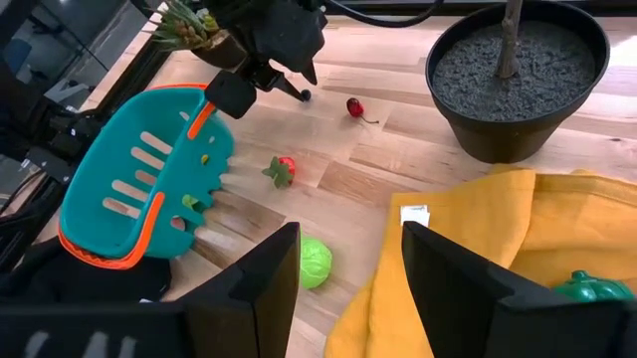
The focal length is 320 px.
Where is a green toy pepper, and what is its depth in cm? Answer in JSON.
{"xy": [587, 288], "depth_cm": 21.2}
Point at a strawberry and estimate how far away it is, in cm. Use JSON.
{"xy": [282, 170], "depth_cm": 37.3}
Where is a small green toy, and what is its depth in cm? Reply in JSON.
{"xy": [315, 252], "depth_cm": 30.5}
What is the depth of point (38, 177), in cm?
63.6
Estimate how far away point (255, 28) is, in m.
0.334
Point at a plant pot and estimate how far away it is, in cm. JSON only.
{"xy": [499, 142], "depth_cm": 25.9}
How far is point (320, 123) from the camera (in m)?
0.423
